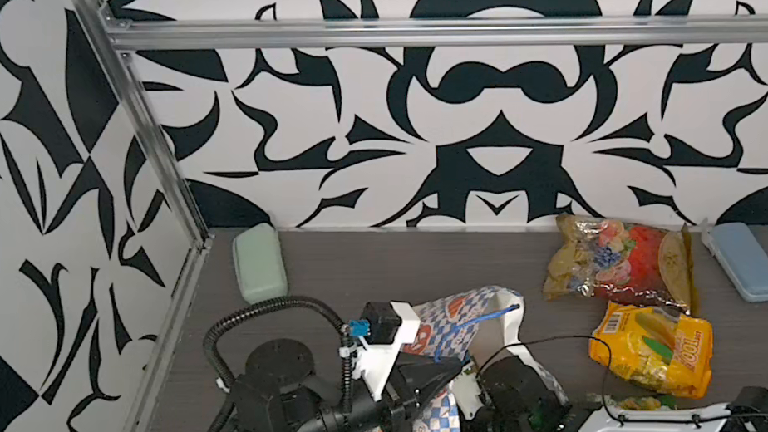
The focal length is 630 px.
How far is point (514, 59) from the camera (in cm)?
101.8
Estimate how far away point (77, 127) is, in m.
0.909
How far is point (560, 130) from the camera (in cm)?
111.6
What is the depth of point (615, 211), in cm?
124.2
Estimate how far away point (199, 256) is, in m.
1.252
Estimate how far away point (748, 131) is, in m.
1.118
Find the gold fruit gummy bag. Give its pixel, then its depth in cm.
(614, 260), 111.1 cm
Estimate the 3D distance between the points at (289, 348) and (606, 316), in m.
0.631
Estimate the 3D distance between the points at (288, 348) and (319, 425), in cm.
8.5
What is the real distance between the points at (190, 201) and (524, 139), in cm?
64.8
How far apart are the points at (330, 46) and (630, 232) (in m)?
0.601
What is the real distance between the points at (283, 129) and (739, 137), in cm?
81.2
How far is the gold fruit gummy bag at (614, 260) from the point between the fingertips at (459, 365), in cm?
53.0
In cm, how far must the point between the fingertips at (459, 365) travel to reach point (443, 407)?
4.7
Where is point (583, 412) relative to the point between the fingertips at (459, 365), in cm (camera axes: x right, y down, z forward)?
14.0, 5.6, 3.5
